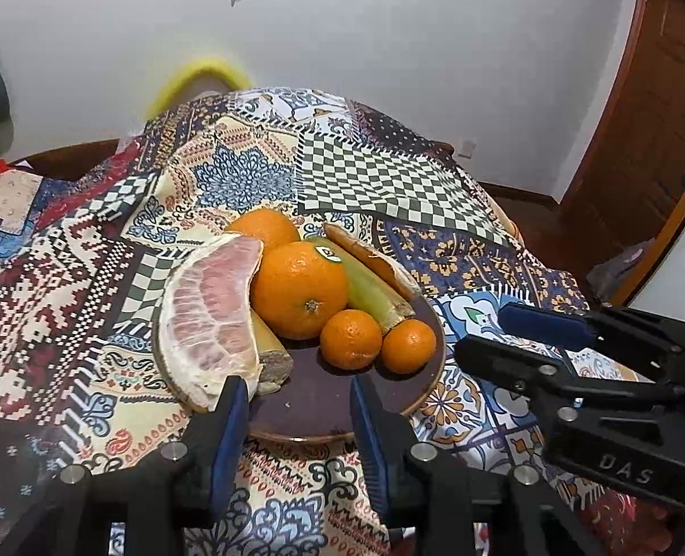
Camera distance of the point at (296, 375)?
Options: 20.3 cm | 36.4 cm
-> 20.3 cm
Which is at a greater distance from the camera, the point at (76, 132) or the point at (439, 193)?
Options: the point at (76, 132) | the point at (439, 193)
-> the point at (76, 132)
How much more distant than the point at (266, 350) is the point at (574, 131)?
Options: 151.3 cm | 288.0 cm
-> 151.3 cm
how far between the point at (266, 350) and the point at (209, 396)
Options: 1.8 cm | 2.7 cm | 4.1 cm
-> 4.1 cm
